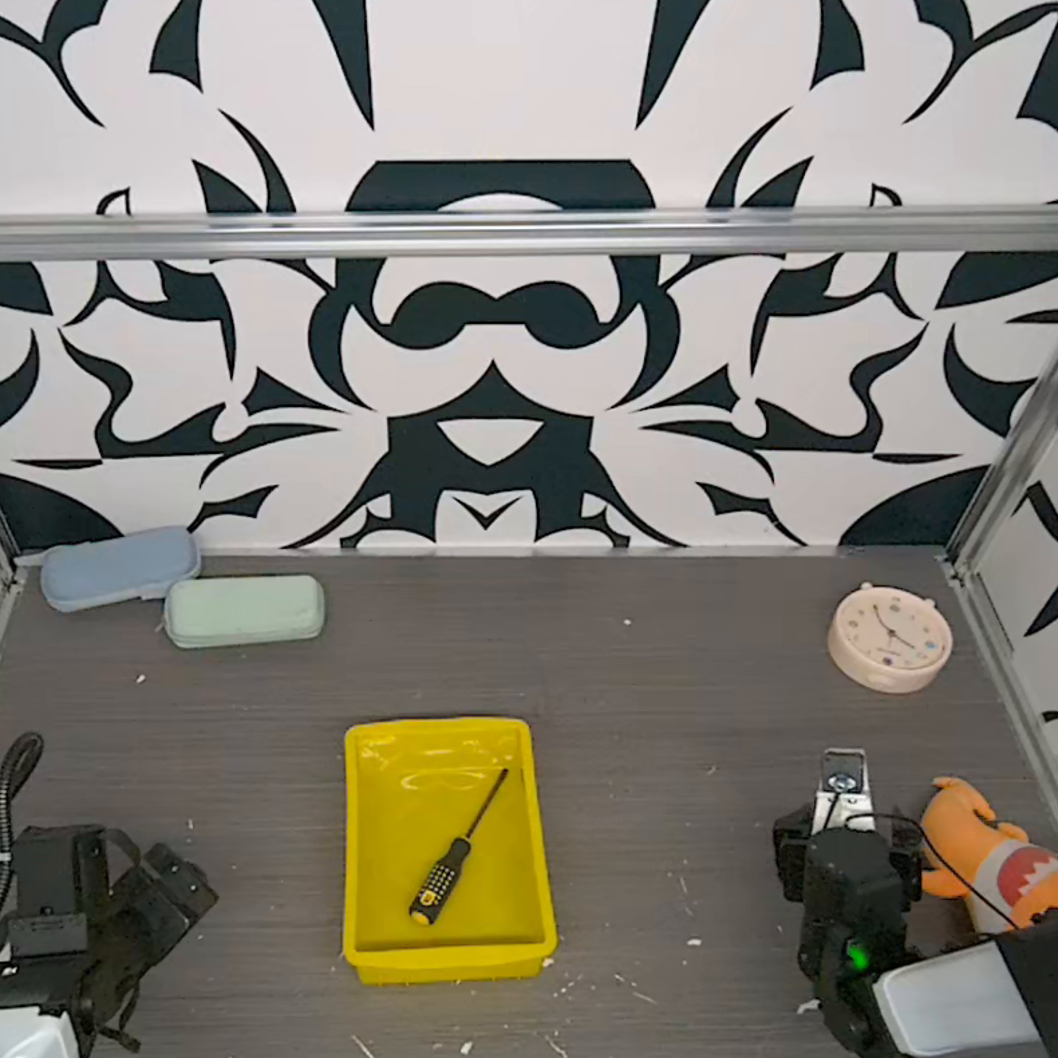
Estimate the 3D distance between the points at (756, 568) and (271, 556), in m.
0.599
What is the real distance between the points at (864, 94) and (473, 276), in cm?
37.5
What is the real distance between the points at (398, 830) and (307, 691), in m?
0.209
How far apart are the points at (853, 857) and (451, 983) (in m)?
0.364
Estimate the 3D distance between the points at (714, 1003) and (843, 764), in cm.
24.2
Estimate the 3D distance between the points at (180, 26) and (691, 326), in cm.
55.1
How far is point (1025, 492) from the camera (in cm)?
116.9
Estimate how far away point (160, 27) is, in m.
0.831
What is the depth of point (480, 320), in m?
1.044
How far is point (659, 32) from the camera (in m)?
0.839
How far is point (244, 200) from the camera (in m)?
0.940
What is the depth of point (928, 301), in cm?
102.9
